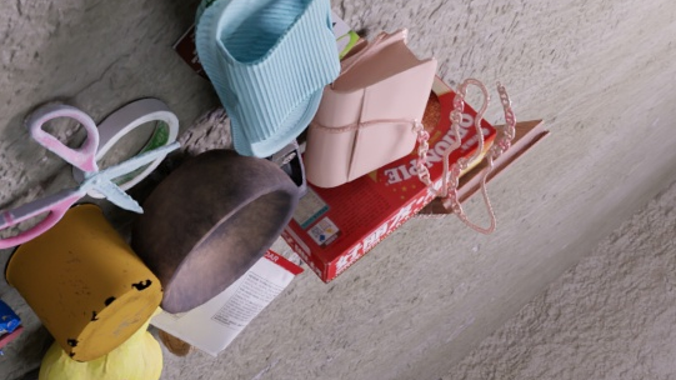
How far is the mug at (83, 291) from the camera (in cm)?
96.2
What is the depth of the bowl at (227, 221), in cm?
101.6
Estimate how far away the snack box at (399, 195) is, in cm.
120.4
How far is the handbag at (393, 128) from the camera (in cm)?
106.5
